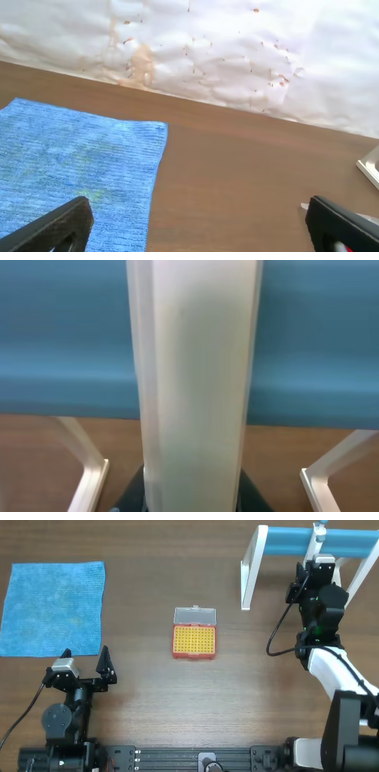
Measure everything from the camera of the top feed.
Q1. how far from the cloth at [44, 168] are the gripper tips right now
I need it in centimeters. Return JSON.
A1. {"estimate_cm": 29.5}

